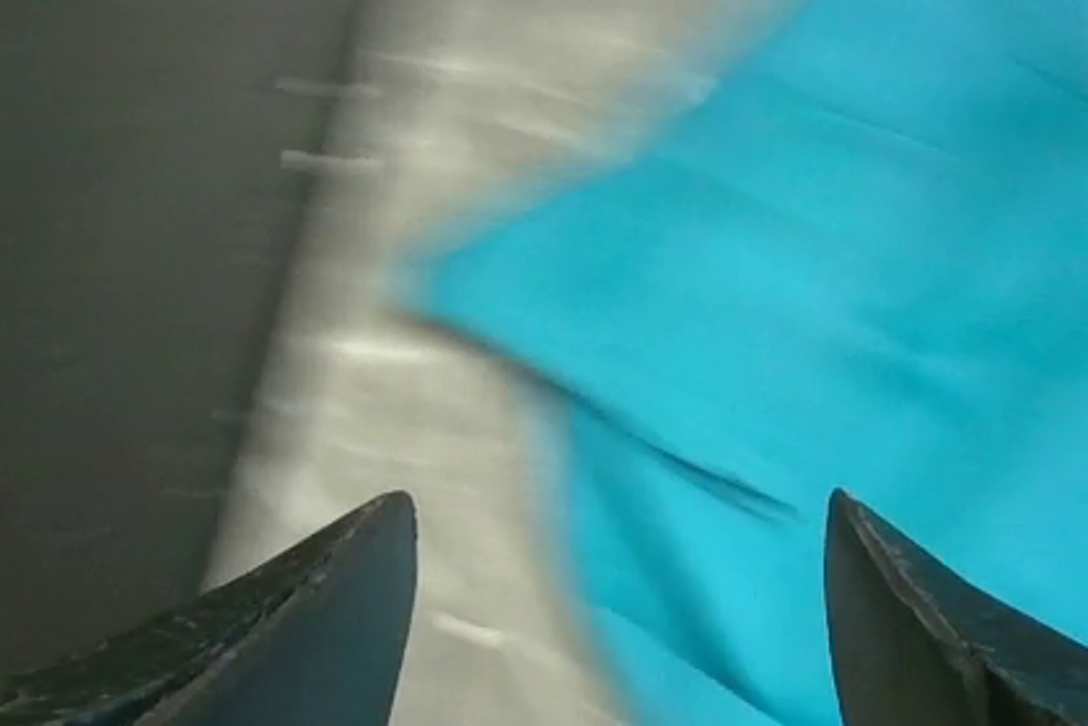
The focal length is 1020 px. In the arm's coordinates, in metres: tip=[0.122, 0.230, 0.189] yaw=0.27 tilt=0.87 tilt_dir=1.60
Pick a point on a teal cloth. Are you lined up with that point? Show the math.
Teal cloth: at (1055, 245)
Where the gripper would land if lowered vertically: (490, 433)
Gap right in the picture ≈ 0.204 m
Gap up in the picture ≈ 0.064 m
Picture right, in the arm's axes = (cos(yaw), sin(yaw)) = (cos(0.27), sin(0.27)) = (0.964, 0.267)
Picture up, in the arm's axes = (-sin(yaw), cos(yaw)) = (-0.267, 0.964)
Move = gap right × picture right + gap up × picture up = 0.204 × (0.964, 0.267) + 0.064 × (-0.267, 0.964) = (0.180, 0.116) m
Target = tip + move = (0.122, 0.230) + (0.180, 0.116) = (0.302, 0.346) m
Distance to move = √(0.180² + 0.116²) = 0.214 m
Lined up (within 0.02 m)? 0.214 ≥ 0.02, so no
